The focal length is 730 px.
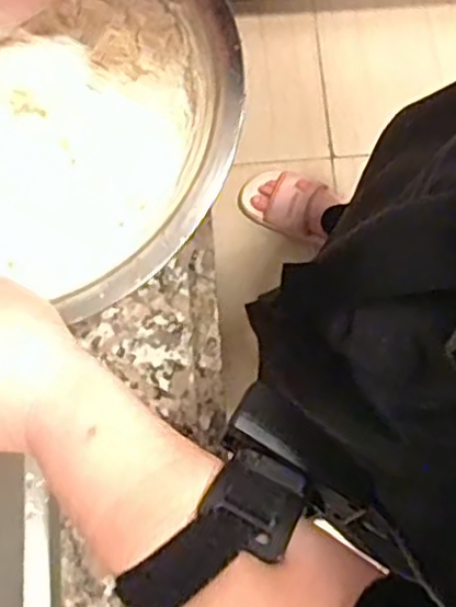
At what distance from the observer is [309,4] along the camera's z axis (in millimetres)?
1351

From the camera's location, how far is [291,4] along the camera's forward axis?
1355 mm

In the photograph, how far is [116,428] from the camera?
1.007 ft

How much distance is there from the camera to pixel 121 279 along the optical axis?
0.38 m

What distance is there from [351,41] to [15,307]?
46.48 inches

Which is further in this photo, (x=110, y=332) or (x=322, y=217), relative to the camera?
(x=322, y=217)

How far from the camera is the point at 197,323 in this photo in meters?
0.46

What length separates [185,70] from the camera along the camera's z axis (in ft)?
1.42

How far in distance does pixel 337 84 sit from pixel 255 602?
1.21 meters

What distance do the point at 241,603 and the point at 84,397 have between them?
0.10 meters

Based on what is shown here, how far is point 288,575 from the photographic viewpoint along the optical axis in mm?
282

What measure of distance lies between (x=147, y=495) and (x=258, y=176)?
1047 mm

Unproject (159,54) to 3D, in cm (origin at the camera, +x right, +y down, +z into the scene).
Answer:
(-4.3, -15.6, 43.3)

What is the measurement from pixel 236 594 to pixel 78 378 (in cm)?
10.6

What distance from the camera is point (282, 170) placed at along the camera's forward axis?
50.85 inches

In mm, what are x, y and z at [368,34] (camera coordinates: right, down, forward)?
(278, -530, 1348)

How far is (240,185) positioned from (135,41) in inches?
33.70

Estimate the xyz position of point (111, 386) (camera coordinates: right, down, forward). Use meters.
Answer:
(-0.049, 0.032, 0.319)

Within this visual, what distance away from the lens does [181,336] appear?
1.521ft
